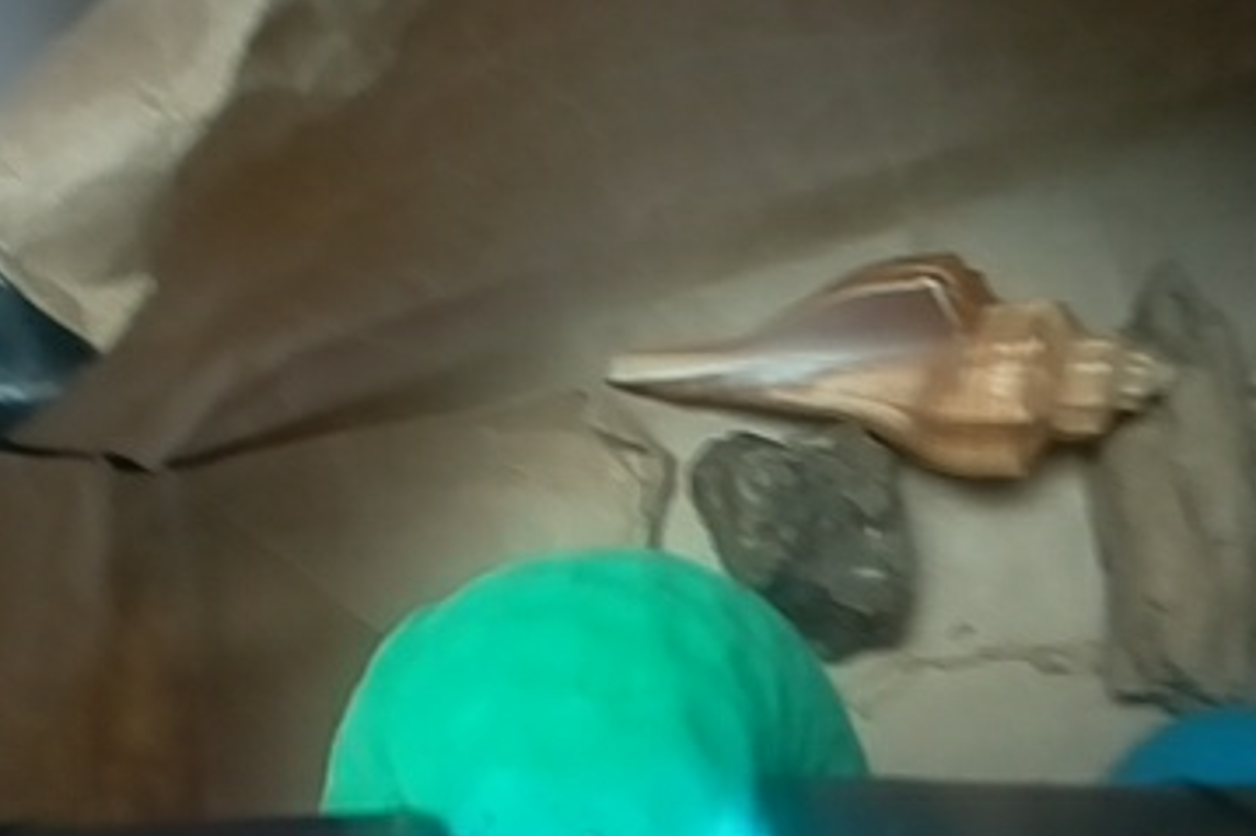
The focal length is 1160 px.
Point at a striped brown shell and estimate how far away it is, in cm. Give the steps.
Position in the image: (886, 362)
Edge pixels: (872, 435), (919, 260)
Span in pixels = sqrt((919 - 872)^2 + (435 - 260)^2) = 181 px
Actual span ≈ 2.6 cm
Depth = focal length * actual span / span in pixels = 1160 * 2.6 / 181 = 16.7 cm
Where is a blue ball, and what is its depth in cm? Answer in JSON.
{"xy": [1243, 743], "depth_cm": 14.1}
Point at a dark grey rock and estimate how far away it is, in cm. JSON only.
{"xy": [806, 526], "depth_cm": 16.6}
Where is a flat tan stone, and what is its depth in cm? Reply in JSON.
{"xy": [1184, 526], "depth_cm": 15.8}
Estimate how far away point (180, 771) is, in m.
0.208
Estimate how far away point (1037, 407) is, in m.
0.156
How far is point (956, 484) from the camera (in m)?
0.179
